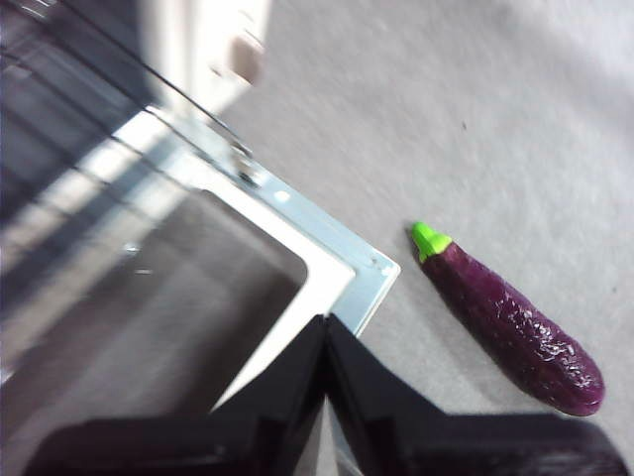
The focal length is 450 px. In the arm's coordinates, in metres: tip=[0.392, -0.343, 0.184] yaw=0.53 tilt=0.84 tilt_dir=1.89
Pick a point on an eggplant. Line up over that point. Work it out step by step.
Eggplant: pixel (540, 357)
Where the gripper would land: (263, 410)
Error right in the image ≈ 0.174 m
Error up in the image ≈ 0.031 m
Image right, in the arm's axes = (cos(yaw), sin(yaw)) = (cos(0.53), sin(0.53)) = (0.863, 0.506)
Image up, in the arm's axes = (-sin(yaw), cos(yaw)) = (-0.506, 0.863)
Move = error right · image right + error up · image up = 0.174 · (0.863, 0.506) + 0.031 · (-0.506, 0.863) = (0.134, 0.115) m
New position = tip + move = (0.392, -0.343) + (0.134, 0.115) = (0.526, -0.228) m
Distance to move = √(0.134² + 0.115²) = 0.177 m
Lined up before moving (within 0.02 m)? 0.177 ≥ 0.02, so no
